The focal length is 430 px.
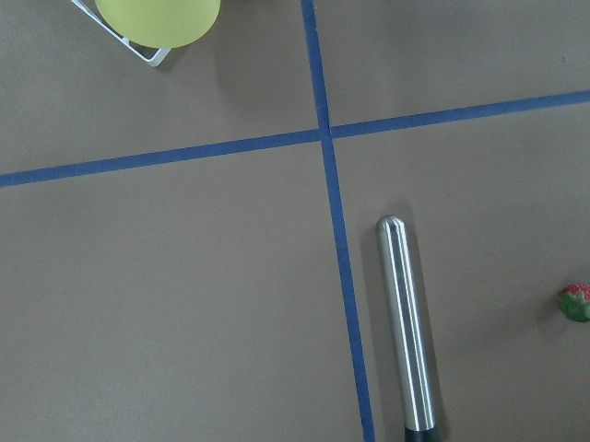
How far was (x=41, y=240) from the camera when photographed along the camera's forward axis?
1.131 ft

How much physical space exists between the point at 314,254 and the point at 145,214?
5.56 inches

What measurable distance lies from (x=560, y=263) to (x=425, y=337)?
12.9 centimetres

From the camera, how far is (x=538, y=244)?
358 mm

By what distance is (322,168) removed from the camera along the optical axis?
0.350 meters

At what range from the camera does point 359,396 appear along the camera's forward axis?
35.9cm

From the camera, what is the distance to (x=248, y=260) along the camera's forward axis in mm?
351

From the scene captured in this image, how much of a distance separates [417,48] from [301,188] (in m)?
0.147

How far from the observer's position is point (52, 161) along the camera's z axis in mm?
342

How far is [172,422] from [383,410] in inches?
6.90

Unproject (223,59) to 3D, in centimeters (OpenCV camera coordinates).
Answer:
(-5.7, -13.1, 34.3)

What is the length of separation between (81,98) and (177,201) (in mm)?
111

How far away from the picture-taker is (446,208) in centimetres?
35.4

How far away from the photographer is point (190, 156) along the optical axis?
13.61 inches

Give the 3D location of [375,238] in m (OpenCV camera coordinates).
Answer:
(0.066, 0.012, 0.353)

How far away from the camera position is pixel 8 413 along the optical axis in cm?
35.0

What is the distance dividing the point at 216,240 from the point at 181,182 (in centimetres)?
5.5

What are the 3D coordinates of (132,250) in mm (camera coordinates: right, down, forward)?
(-132, 22, 347)
